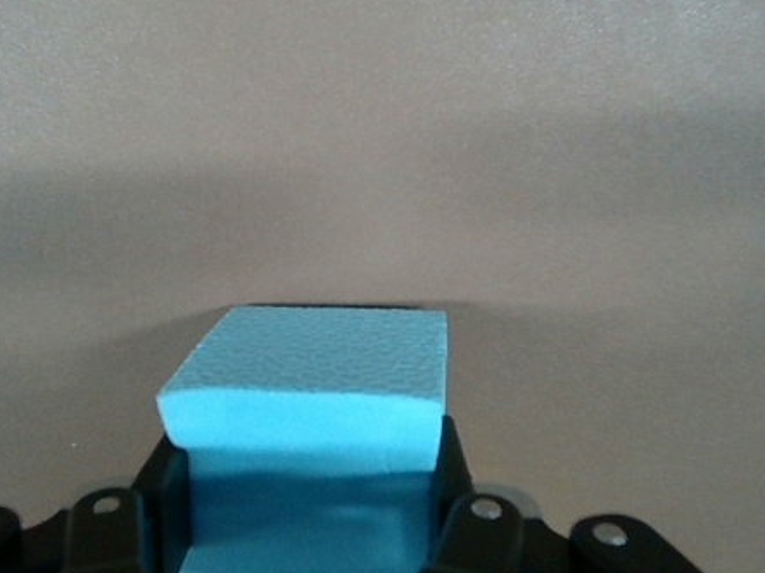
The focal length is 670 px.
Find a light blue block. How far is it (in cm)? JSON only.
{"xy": [303, 411], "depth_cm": 12.9}
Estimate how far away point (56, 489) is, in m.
0.202
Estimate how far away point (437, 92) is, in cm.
18.4
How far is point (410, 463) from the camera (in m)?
0.130
